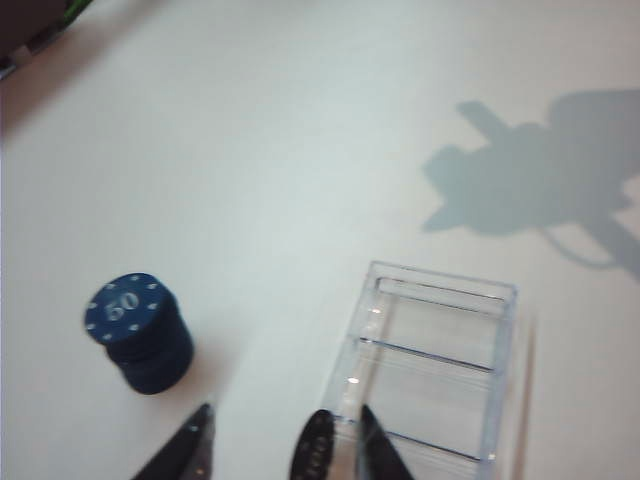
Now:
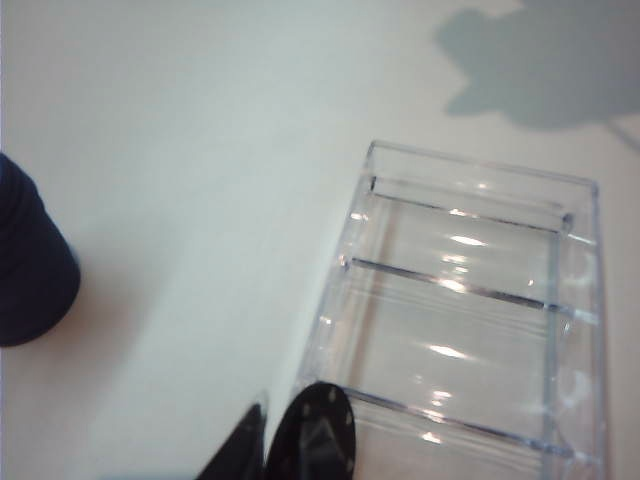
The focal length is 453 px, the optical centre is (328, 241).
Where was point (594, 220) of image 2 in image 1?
[530, 308]
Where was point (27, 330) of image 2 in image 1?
[165, 383]
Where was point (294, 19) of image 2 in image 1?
[330, 166]
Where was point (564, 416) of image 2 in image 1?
[496, 442]
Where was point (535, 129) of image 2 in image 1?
[494, 242]
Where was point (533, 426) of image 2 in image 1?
[474, 448]
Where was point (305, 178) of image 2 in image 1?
[333, 281]
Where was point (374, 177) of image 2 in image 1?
[378, 280]
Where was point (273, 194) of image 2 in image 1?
[312, 293]
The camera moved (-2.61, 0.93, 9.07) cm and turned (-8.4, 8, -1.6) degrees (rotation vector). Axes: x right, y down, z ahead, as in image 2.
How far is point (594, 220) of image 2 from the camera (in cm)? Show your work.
In image 1: (530, 308)
Lens distortion: small
Without the rotation = (530, 308) rotated by (8.4, -8, 1.6) degrees = (455, 244)
Disparity in x = 455 − 594 = -139 px
Pixels from centre = 455 − 328 = 127 px
Depth = (focal length × move right − pixels from centre × move ahead) / disparity = (453 × (-2.61) − 127 × 9.07) / (-139) = (-1182.33 − 1151.89) / (-139) = -2334.22 / (-139) = 16.8 cm
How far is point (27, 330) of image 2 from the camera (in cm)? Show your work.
In image 1: (165, 383)
Lens distortion: small
Without the rotation = (165, 383) rotated by (8.4, -8, 1.6) degrees = (93, 314)
Disparity in x = 93 − 27 = 66 px
Pixels from centre = 93 − 328 = -235 px
Depth = (focal length × move right − pixels from centre × move ahead) / disparity = (453 × (-2.61) − (-235) × 9.07) / 66 = (-1182.33 − (-2131.45)) / 66 = 949.12 / 66 = 14.4 cm
